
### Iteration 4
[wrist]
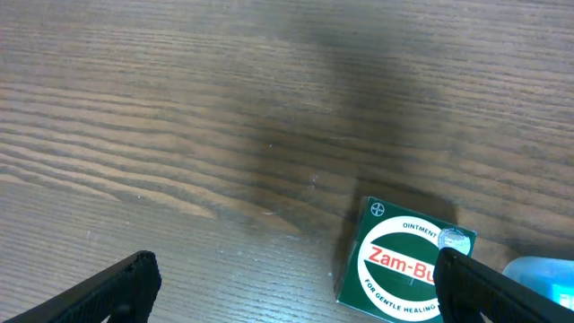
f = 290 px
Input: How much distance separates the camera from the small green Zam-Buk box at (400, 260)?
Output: Approx. 16.3 centimeters
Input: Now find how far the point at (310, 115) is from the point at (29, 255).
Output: Approx. 23.2 centimeters

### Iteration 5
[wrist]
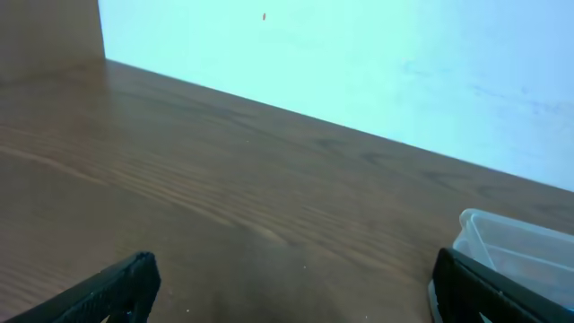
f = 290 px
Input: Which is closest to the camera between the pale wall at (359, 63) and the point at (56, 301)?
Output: The point at (56, 301)
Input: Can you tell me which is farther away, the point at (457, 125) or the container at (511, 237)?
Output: The point at (457, 125)

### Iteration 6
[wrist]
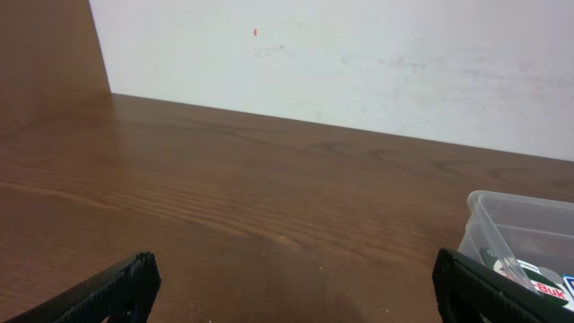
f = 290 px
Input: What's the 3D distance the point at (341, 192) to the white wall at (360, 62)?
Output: Approx. 27.3 centimeters
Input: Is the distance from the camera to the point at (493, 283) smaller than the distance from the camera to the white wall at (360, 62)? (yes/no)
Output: Yes
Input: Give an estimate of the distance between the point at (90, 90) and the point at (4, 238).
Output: Approx. 43.9 centimeters
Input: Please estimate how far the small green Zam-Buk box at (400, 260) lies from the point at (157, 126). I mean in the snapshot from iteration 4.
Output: Approx. 19.4 centimeters
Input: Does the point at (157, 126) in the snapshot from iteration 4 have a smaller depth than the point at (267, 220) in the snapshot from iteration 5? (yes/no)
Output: Yes
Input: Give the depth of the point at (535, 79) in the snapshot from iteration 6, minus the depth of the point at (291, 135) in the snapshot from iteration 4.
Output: 29.9 centimeters
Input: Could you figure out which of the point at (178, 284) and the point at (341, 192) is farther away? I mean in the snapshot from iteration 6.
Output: The point at (341, 192)
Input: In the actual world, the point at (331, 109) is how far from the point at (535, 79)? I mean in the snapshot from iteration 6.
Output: Approx. 36.4 centimeters
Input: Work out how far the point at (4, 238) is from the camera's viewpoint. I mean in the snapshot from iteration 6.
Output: Approx. 30.5 centimeters
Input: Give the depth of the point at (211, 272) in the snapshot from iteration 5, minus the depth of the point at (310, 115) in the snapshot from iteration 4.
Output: 6.0 centimeters
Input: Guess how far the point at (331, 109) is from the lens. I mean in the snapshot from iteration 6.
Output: Approx. 60.5 centimeters
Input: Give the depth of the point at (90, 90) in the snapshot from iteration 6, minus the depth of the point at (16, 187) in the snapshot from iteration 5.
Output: 33.4 centimeters
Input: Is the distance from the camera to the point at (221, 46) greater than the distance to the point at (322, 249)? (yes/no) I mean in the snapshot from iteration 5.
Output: Yes
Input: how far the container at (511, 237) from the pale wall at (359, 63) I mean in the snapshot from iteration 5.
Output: Approx. 38.0 centimeters
